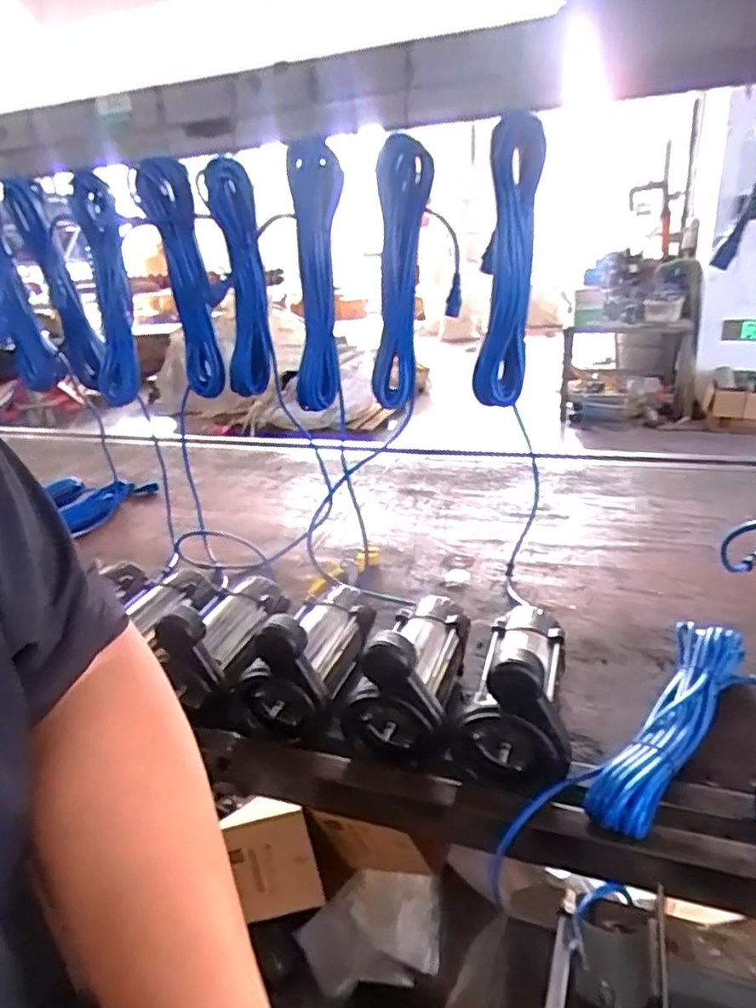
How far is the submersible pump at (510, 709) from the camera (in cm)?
74.9
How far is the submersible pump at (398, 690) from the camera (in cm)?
79.3
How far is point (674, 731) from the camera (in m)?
0.701
